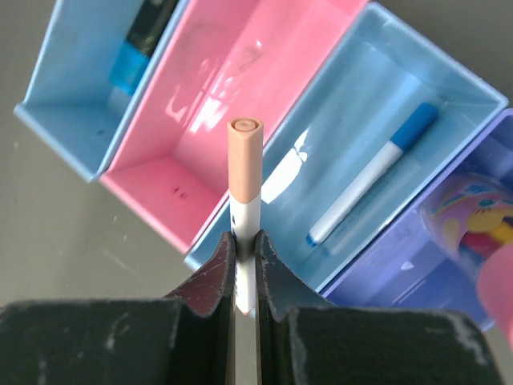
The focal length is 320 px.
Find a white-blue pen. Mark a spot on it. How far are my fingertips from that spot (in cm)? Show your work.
Where the fingertips would meet: pixel (248, 237), depth: about 14.9 cm
White-blue pen: pixel (425, 115), depth: about 19.3 cm
Forward = object depth - fingertip depth = 19.3 - 14.9 = 4.4 cm
Right of the fingertips: about 10.8 cm
Down from the fingertips: about -6.9 cm
Total distance = sqrt(forward^2 + right^2 + down^2) = sqrt(4.4^2 + 10.8^2 + (-6.9)^2) = 13.6 cm
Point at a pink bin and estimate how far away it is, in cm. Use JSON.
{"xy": [239, 58], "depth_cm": 22.4}
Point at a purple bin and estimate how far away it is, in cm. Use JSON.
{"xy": [401, 270], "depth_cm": 23.2}
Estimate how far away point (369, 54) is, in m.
0.199
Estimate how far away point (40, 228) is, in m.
0.337
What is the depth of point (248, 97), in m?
0.230
